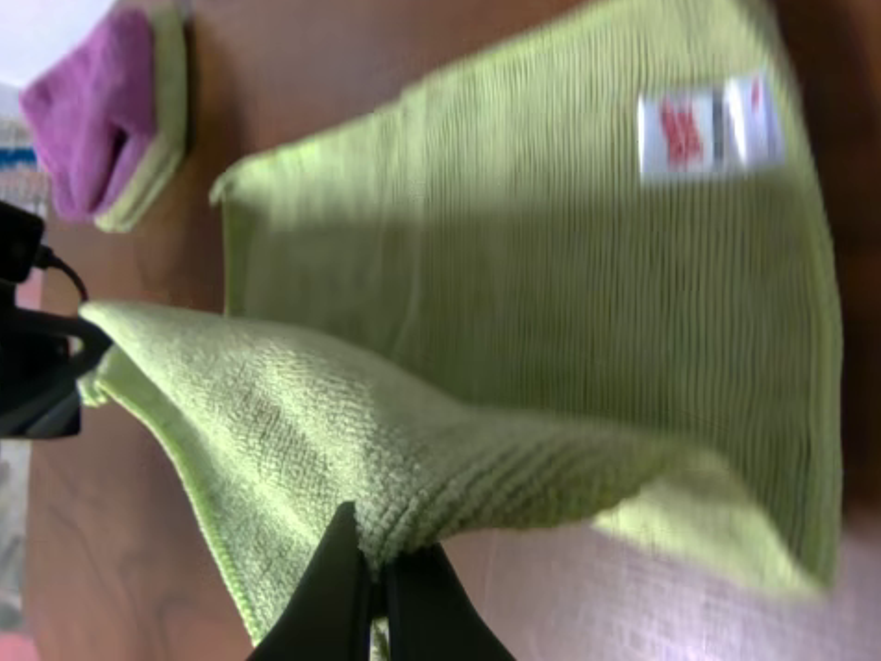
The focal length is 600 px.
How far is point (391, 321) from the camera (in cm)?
24.8
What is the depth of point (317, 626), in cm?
6.2
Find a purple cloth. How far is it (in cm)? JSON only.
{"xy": [87, 104], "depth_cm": 43.9}
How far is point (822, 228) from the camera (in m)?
0.131
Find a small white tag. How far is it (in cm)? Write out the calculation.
Pixel: (709, 130)
Endpoints: (700, 90), (714, 174)
Size in pixels = sqrt((714 - 700)^2 + (174 - 90)^2) = 85 px
Actual size ≈ 2.3 cm
Distance = focal length * actual size / size in pixels = 600 * 2.3 / 85 = 16.2 cm
